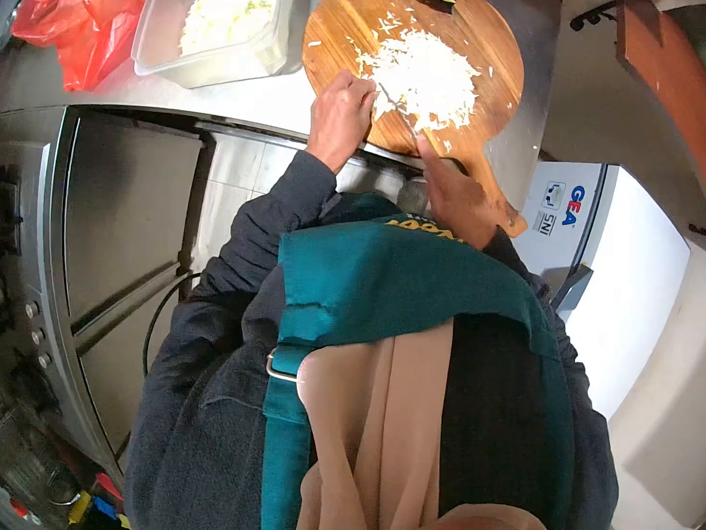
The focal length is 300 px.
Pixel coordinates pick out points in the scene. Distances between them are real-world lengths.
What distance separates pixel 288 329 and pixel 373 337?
0.171 ft

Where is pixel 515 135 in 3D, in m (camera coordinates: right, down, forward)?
(0.245, -0.197, 0.367)

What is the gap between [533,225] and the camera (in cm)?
64.4

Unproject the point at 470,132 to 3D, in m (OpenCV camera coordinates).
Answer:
(0.156, -0.179, 0.346)

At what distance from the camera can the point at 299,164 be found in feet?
1.004

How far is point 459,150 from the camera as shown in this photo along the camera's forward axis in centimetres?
35.4

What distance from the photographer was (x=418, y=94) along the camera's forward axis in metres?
0.327

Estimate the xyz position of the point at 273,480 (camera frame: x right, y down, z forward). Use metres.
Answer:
(-0.040, 0.104, 0.111)

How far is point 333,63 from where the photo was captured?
0.315 meters

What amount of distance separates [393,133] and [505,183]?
7.33 inches

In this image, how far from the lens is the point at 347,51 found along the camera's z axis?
0.310m

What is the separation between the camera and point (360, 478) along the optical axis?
0.363 feet

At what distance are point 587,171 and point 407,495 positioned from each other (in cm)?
68.7

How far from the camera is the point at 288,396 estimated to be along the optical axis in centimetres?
14.1

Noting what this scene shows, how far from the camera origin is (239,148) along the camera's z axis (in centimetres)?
114.3
